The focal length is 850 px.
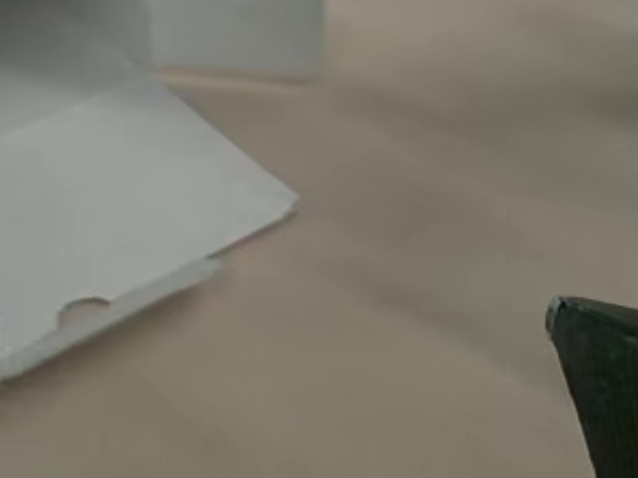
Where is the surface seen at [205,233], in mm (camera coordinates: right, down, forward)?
(-33, -2, 243)

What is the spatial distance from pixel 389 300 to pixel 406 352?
0.060ft

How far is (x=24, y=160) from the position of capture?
264mm

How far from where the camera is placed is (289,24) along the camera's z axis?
0.278m

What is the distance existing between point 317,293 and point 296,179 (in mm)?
49

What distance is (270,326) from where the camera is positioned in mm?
218

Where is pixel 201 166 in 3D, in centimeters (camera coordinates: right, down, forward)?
(-3.7, -2.3, 26.6)

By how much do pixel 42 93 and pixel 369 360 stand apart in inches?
6.16

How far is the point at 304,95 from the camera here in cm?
29.6

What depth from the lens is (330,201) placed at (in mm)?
257

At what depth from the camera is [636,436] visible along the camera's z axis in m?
0.086

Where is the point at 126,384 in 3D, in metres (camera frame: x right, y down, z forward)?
(-0.047, 0.035, 0.202)

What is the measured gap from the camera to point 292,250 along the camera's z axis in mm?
240

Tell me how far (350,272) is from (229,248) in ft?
0.113

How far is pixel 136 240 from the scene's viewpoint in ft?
0.784

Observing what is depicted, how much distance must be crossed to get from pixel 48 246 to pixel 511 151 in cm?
14.7

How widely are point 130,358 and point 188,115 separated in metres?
0.104

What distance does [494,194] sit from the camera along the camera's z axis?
26.2cm
